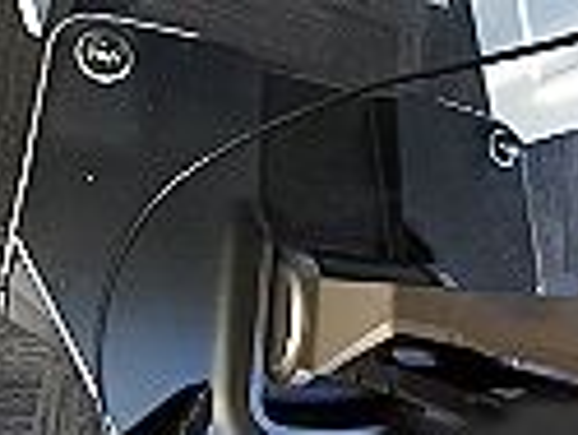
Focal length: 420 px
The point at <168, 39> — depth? 44.8 cm.
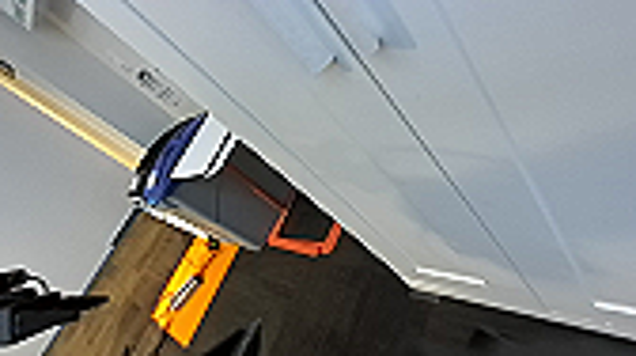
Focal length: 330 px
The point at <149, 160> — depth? 174.7 cm.
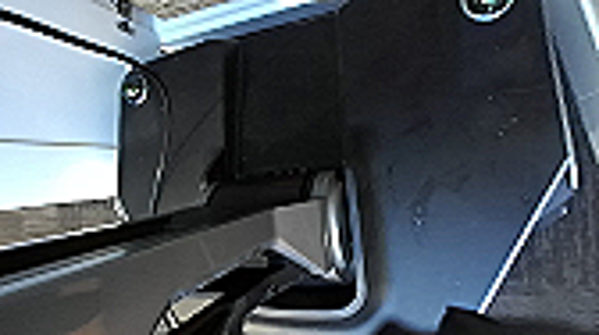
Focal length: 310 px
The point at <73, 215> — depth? 103.8 cm.
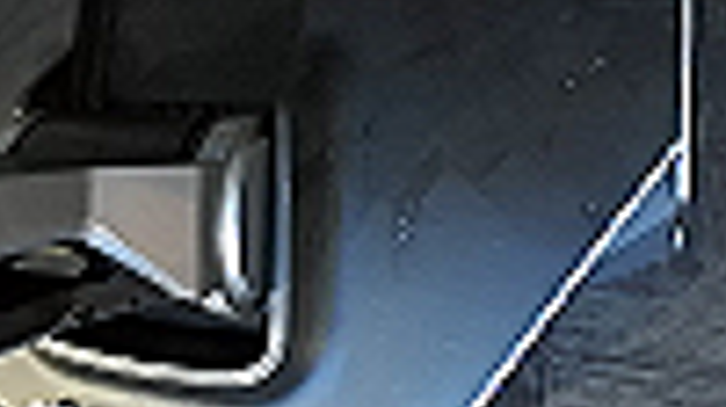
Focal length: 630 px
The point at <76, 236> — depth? 26.0 cm.
